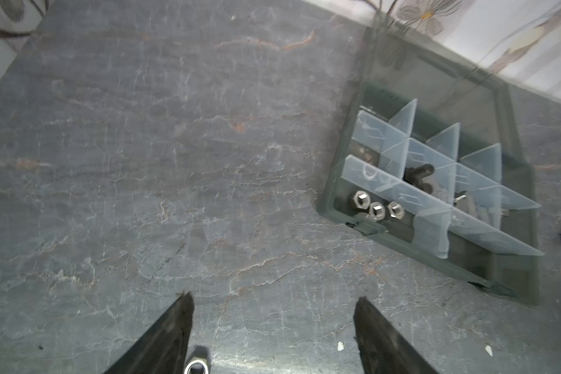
Operator: To grab the silver nut at (395, 208), should the gripper head left or right in the camera's view?
Robot: right
Operator: Ignoring the half of the frame that the part of the dark grey-green plastic organizer case at (477, 242) is in, which half remains to look at, right or left?
Robot: left
Operator: To measure how far the silver nut at (395, 208) is from the gripper, holding the tape's zero end at the silver nut at (395, 208), which way would the tape run as seen from the camera, right or left?
Robot: left
